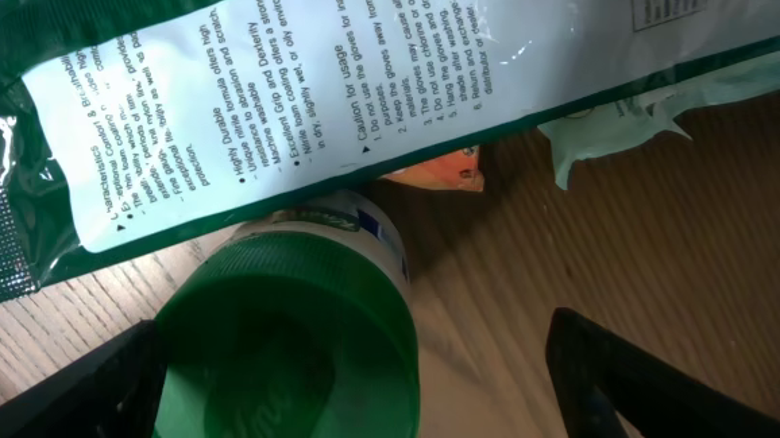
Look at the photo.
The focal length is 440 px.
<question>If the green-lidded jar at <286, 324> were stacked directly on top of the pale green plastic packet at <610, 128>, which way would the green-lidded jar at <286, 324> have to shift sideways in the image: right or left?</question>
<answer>right</answer>
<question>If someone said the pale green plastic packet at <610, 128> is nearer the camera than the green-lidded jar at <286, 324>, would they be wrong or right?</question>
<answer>wrong</answer>
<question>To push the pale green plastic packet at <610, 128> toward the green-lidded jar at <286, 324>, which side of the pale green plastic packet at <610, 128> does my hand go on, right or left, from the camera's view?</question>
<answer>right</answer>
